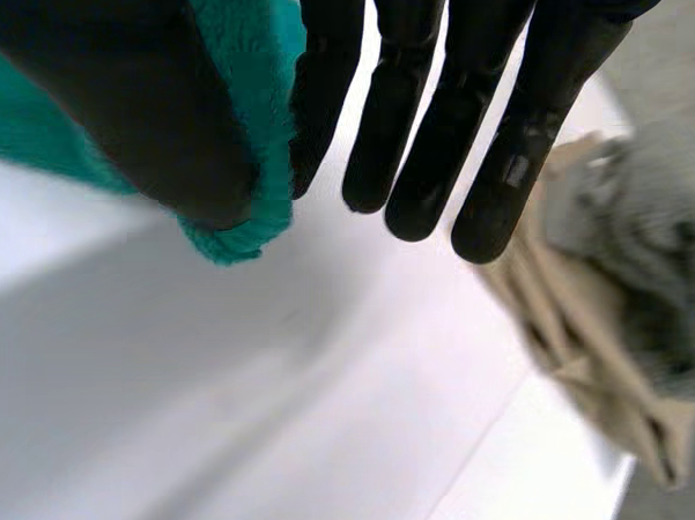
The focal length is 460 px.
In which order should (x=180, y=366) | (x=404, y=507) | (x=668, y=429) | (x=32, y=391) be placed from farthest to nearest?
1. (x=668, y=429)
2. (x=404, y=507)
3. (x=180, y=366)
4. (x=32, y=391)

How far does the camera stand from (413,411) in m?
0.266

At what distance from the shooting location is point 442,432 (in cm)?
27.3

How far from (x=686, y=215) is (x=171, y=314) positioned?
259mm

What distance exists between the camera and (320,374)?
0.242 meters

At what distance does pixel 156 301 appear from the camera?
0.684 ft

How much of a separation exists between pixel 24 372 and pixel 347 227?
0.176 meters

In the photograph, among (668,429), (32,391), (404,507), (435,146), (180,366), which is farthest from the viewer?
(668,429)

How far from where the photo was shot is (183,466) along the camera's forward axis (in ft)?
0.637

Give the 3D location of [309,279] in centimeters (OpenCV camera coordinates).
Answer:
(-2.1, 1.1, 25.5)

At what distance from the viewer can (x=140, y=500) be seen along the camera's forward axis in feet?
0.598

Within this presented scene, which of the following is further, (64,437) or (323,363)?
(323,363)

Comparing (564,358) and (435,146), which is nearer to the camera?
(435,146)

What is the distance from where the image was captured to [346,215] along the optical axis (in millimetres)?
283

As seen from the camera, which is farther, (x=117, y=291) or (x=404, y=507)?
(x=404, y=507)

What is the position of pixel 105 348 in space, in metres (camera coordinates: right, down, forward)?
(-0.103, 0.038, 0.192)

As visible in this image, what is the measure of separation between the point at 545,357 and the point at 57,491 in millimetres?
303

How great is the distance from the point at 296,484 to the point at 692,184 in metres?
0.249

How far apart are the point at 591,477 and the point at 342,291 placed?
24.1cm

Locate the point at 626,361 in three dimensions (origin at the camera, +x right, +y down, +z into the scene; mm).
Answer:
(183, 66, 301)

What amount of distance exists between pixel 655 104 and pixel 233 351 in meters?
0.642

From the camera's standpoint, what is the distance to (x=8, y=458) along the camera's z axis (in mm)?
164

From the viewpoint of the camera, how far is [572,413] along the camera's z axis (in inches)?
13.65
